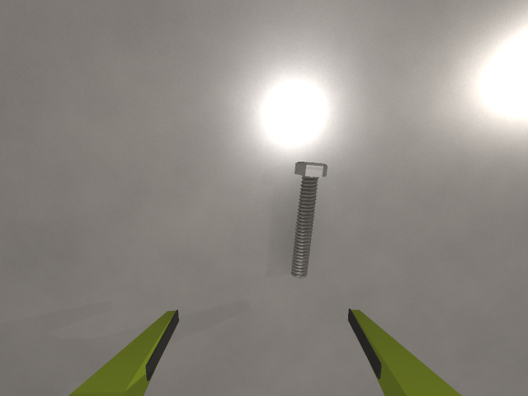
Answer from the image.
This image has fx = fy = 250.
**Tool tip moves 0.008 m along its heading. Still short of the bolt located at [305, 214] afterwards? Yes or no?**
Yes

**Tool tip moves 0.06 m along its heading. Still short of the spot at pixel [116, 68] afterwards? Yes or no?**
No

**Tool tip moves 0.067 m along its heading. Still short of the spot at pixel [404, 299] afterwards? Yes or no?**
No

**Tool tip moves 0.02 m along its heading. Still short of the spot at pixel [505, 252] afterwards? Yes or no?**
Yes

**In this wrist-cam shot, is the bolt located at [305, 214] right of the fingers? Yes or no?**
Yes

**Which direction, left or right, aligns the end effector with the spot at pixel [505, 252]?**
Right

